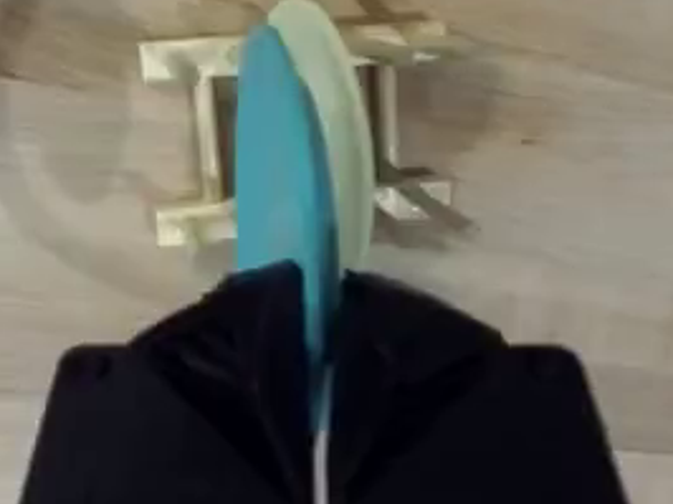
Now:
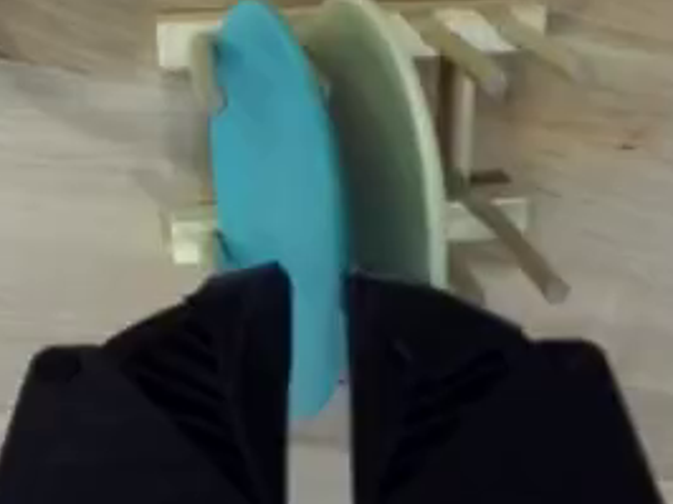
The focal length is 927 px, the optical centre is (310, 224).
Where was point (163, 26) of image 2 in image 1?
[145, 50]
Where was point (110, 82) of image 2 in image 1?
[102, 97]
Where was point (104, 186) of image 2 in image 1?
[99, 185]
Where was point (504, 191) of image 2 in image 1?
[429, 178]
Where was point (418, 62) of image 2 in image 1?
[349, 73]
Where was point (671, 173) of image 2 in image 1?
[566, 163]
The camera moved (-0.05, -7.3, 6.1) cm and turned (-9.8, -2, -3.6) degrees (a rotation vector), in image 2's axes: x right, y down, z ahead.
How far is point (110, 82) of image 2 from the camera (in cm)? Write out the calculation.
Same point in image 1: (102, 97)
Lens distortion: small
Corrected for the turn = (102, 97) rotated by (9.8, 2, 3.6) degrees = (142, -81)
Disparity in y = -81 − 82 = -163 px
Pixels from centre = -81 − 224 = -305 px
Depth = (focal length × move down − pixels from centre × move ahead) / disparity = (927 × (-7.3) − (-305) × 6.1) / (-163) = (-6767.1 − (-1860.5)) / (-163) = -4906.6 / (-163) = 30.1 cm
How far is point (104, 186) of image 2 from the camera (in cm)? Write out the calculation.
Same point in image 1: (99, 185)
Lens distortion: small
Corrected for the turn = (99, 185) rotated by (9.8, 2, 3.6) degrees = (136, 12)
Disparity in y = 12 − 186 = -174 px
Pixels from centre = 12 − 224 = -212 px
Depth = (focal length × move down − pixels from centre × move ahead) / disparity = (927 × (-7.3) − (-212) × 6.1) / (-174) = (-6767.1 − (-1293.2)) / (-174) = -5473.9 / (-174) = 31.5 cm
